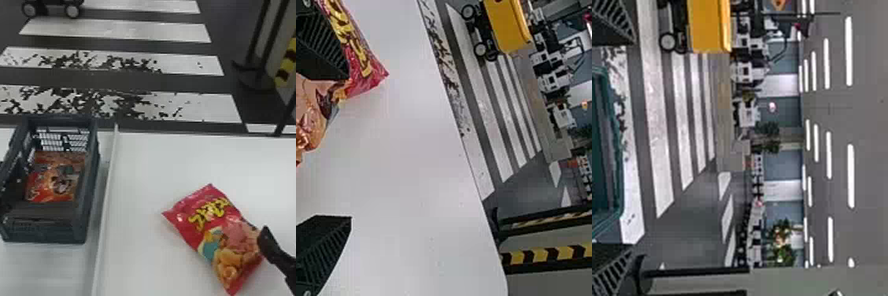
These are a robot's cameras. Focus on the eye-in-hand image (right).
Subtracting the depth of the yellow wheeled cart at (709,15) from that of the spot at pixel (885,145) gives one hundred two centimetres.
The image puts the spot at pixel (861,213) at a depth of five hundred eighty-one centimetres.
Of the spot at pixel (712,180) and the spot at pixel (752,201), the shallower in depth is the spot at pixel (712,180).
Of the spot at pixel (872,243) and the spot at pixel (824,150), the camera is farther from the spot at pixel (824,150).
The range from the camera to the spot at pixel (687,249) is four hundred twenty-seven centimetres.
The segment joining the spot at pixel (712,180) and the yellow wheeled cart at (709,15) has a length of three hundred thirty-one centimetres.
